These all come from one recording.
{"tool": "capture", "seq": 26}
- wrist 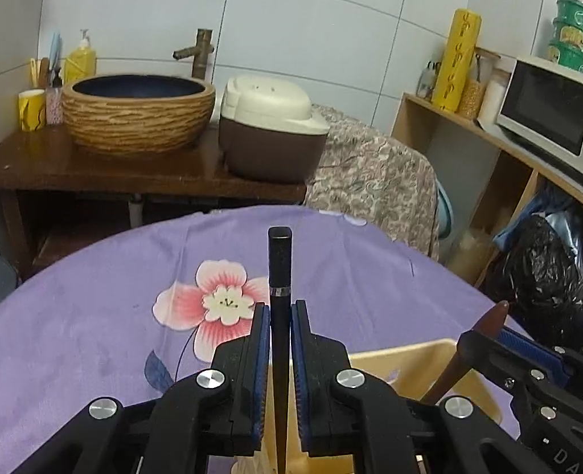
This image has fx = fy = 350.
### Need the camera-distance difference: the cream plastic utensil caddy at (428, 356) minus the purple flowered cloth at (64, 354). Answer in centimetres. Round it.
-8 centimetres

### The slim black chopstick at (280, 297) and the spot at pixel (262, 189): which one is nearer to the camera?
the slim black chopstick at (280, 297)

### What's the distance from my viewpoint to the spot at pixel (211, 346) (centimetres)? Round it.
34 centimetres

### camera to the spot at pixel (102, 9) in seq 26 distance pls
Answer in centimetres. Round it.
75 centimetres

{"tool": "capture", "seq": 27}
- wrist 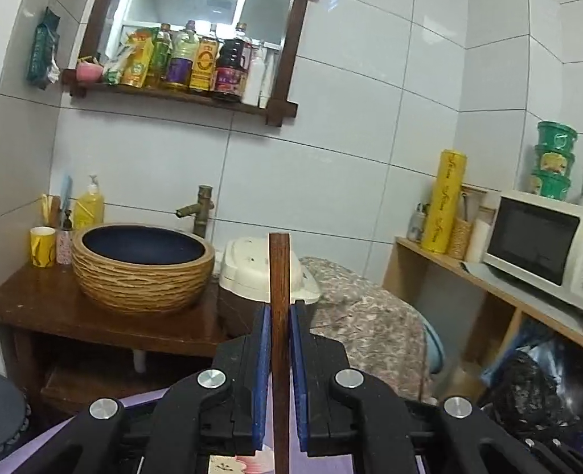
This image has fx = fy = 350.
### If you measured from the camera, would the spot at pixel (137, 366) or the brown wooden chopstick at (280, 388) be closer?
the brown wooden chopstick at (280, 388)

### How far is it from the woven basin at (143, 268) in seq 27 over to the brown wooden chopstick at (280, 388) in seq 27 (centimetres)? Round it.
65 centimetres

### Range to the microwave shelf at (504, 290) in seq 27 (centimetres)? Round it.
79 centimetres

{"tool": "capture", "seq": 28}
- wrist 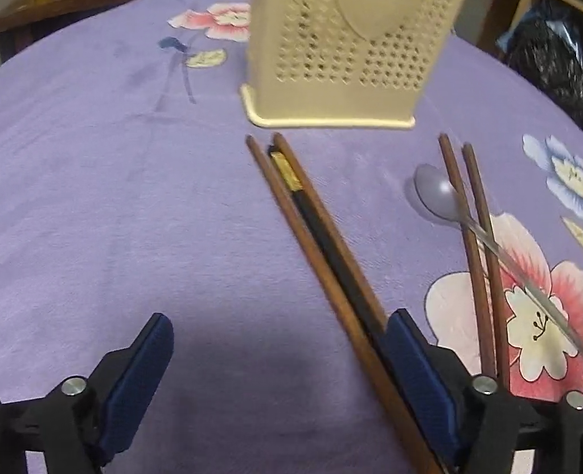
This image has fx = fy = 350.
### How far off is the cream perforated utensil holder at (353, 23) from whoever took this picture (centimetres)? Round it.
17 centimetres

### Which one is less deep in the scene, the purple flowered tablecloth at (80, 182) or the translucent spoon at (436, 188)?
the purple flowered tablecloth

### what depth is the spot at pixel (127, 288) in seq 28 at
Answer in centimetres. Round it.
14 centimetres

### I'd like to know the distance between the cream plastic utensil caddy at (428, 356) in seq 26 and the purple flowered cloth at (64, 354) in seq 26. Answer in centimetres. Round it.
32 centimetres

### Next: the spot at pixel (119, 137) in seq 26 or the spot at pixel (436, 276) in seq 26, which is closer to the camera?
the spot at pixel (436, 276) in seq 26

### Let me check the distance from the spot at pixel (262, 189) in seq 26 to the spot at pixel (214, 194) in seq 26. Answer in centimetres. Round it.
10 centimetres

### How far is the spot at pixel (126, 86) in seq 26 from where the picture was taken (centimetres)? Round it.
82 centimetres

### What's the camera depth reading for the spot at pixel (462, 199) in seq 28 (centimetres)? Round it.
20 centimetres

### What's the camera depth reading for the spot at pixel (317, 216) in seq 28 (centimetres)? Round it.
18 centimetres

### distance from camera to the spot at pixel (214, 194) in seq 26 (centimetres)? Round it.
69 centimetres

